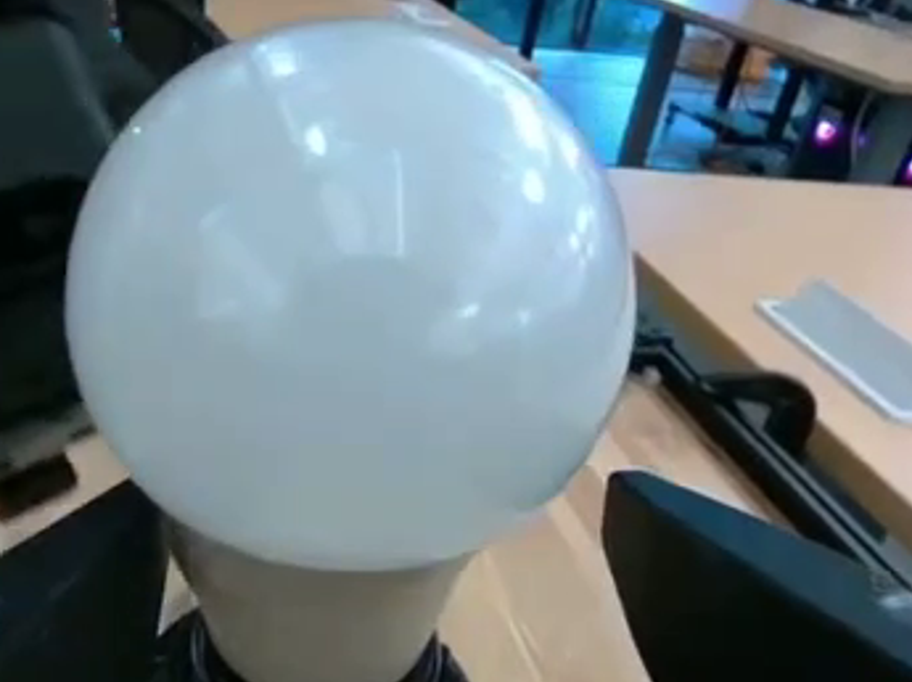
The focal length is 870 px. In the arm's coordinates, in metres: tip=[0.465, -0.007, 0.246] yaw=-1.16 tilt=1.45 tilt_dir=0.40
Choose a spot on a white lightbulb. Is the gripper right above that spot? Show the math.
White lightbulb: pixel (355, 292)
Going straight down, the gripper lands at: (421, 507)
Gap right in the image ~ -0.012 m
Gap up in the image ~ -0.020 m (as if seen from straight overhead; perspective puts the point's pixel above the landing spot)
Image right, in the arm's axes = (cos(yaw), sin(yaw)) = (cos(-1.16), sin(-1.16)) = (0.399, -0.917)
Image up, in the arm's axes = (-sin(yaw), cos(yaw)) = (0.917, 0.399)
Move = gap right * image right + gap up * image up = -0.012 * (0.399, -0.917) + (-0.020) * (0.917, 0.399) = (-0.023, 0.003) m
New position = tip + move = (0.465, -0.007) + (-0.023, 0.003) = (0.442, -0.004) m
Length of the move = sqrt((-0.023)**2 + 0.003**2) = 0.023 m
Lined up (within 0.02 m)? 0.023 >= 0.02, so no
